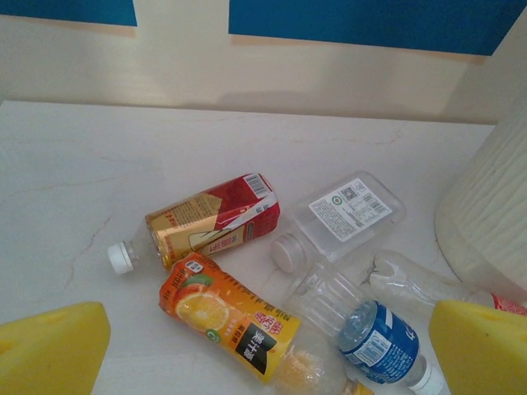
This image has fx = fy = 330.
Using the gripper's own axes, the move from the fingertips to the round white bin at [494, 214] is 23.8 cm right, 8.9 cm down and 22.7 cm forward.
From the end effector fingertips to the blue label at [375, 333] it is 22.2 cm.
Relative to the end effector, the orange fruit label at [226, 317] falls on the left.
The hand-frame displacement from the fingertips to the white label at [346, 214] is 9.1 cm right, 10.8 cm down and 25.9 cm forward.
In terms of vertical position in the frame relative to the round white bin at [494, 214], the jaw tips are further down.
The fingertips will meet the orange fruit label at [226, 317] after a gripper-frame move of 3.4 cm left, 14.1 cm down and 13.5 cm forward.
